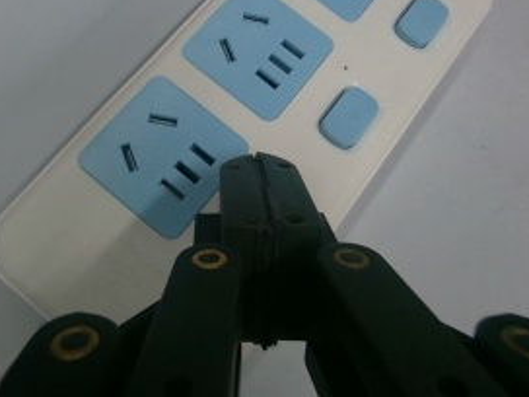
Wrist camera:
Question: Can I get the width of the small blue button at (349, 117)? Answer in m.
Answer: 0.012 m

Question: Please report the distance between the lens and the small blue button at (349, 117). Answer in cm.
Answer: 12.1 cm

